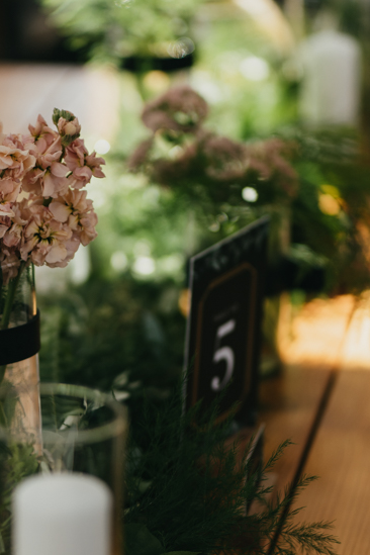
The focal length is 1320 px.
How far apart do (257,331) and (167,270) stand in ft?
1.00

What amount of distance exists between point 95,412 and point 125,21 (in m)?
1.00

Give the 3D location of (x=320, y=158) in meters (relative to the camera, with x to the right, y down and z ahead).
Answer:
(0.15, -0.13, 1.49)

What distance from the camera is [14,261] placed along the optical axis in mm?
925

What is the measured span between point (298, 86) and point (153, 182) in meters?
0.78

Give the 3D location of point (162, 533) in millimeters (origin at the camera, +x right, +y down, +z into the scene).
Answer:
(-16, 184, 948)

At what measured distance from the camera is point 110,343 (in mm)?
1287

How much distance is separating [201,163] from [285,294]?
23 centimetres

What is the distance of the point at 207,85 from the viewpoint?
6.55 ft

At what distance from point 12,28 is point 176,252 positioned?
3.45 meters

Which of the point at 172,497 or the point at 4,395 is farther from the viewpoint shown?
the point at 172,497

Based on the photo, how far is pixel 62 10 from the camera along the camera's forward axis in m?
1.76

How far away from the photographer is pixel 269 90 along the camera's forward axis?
206 centimetres

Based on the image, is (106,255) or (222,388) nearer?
(222,388)

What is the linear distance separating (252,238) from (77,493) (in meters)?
0.60

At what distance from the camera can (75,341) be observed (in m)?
1.30

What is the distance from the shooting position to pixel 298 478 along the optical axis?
1.17 meters

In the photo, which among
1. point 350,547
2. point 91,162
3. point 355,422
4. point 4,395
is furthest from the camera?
point 355,422

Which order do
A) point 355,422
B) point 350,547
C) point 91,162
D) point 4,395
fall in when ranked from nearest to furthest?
point 4,395 → point 91,162 → point 350,547 → point 355,422

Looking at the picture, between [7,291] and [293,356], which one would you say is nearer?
[7,291]

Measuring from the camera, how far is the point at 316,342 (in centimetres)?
157

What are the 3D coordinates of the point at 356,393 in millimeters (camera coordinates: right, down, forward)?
(183, 125, 1426)

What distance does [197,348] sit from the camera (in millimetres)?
1098
